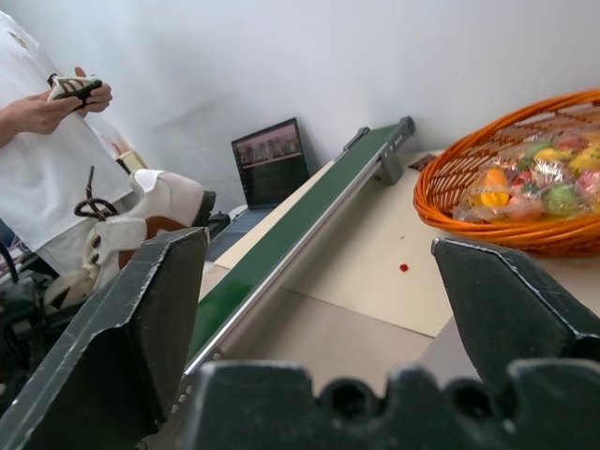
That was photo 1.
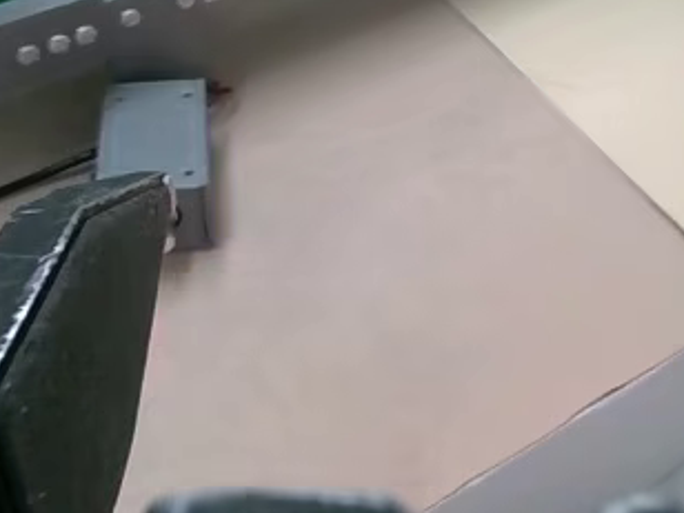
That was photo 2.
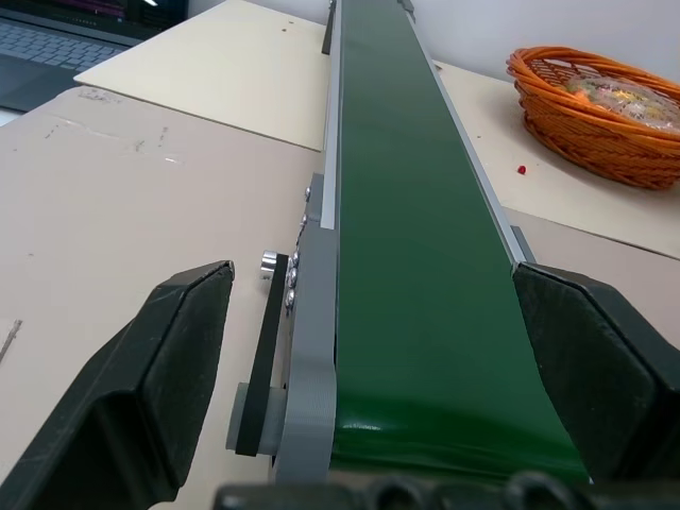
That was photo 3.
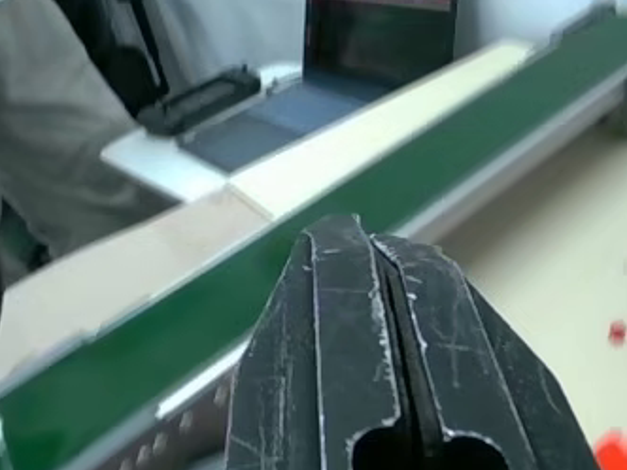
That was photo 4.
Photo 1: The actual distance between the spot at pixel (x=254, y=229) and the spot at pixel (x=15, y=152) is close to 633 millimeters.
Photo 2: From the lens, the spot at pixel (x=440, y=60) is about 402 millimeters away.
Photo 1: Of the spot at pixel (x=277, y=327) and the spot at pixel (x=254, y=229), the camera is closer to the spot at pixel (x=277, y=327).
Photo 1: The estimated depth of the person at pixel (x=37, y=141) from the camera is 910 millimeters.
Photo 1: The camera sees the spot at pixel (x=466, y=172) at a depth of 496 millimeters.
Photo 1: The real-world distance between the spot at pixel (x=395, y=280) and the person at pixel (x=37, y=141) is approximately 935 millimeters.
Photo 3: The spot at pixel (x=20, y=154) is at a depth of 261 millimeters.
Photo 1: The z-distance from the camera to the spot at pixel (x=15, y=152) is 890 millimeters.
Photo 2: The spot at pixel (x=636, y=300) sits 312 millimeters from the camera.
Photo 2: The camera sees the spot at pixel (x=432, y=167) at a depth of 354 millimeters.
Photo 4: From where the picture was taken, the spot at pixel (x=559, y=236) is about 543 millimeters away.
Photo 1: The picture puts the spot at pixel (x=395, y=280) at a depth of 446 millimeters.
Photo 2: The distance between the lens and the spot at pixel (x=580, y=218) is 338 millimeters.
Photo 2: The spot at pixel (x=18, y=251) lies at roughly 74 millimeters from the camera.
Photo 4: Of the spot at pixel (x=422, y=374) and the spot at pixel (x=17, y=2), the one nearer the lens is the spot at pixel (x=422, y=374).
